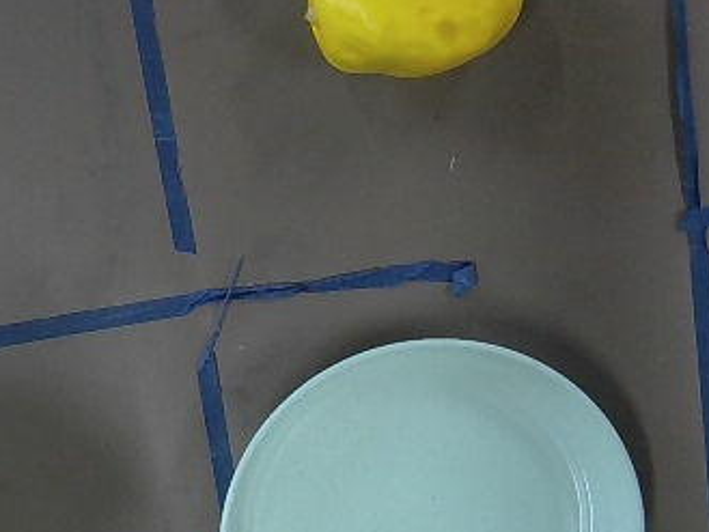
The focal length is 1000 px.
> Please tell me the depth of the spot at pixel (505,225) as seen from the camera.
19.0 inches
> What's the range from the camera to the spot at pixel (328,190)?
18.5 inches
> i need the depth for the spot at pixel (1,164)
17.6 inches
> Find the distance between the spot at pixel (626,367) and the camera.
19.5 inches
> What's the depth to the spot at pixel (371,388)?
18.4 inches
> What's the z-distance of the spot at pixel (449,126) from the camera?
18.7 inches
